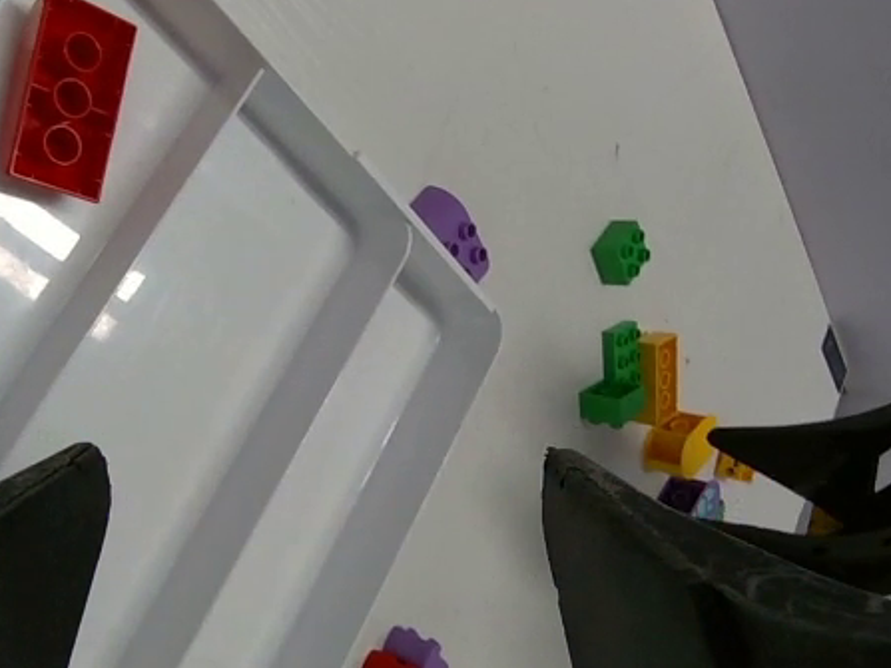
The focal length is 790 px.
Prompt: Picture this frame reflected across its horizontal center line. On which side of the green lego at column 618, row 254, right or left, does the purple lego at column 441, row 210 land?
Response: left

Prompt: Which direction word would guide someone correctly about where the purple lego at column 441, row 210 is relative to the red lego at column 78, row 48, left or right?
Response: right

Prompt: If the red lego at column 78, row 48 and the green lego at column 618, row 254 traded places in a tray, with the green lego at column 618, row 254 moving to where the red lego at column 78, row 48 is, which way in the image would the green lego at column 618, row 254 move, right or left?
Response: left

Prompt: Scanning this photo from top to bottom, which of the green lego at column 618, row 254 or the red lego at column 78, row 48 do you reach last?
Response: the green lego

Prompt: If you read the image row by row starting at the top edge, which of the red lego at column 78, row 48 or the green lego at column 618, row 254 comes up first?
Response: the red lego

